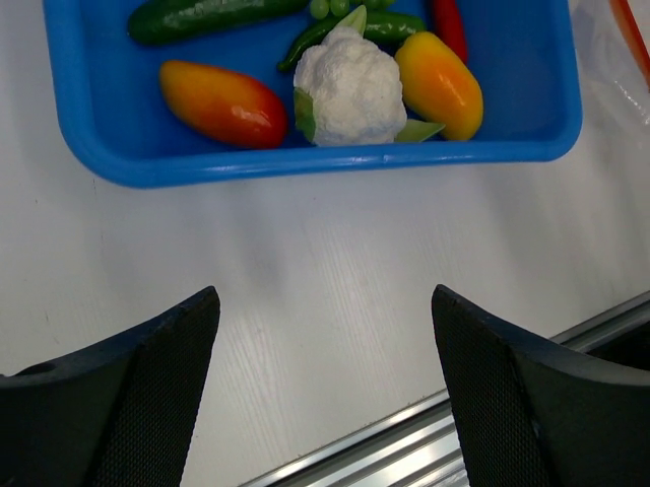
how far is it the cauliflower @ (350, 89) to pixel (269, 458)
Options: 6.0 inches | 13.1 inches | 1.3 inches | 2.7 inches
13.1 inches
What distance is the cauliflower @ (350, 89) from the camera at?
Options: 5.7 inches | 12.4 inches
12.4 inches
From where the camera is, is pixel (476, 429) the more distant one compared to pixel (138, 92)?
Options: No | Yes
No
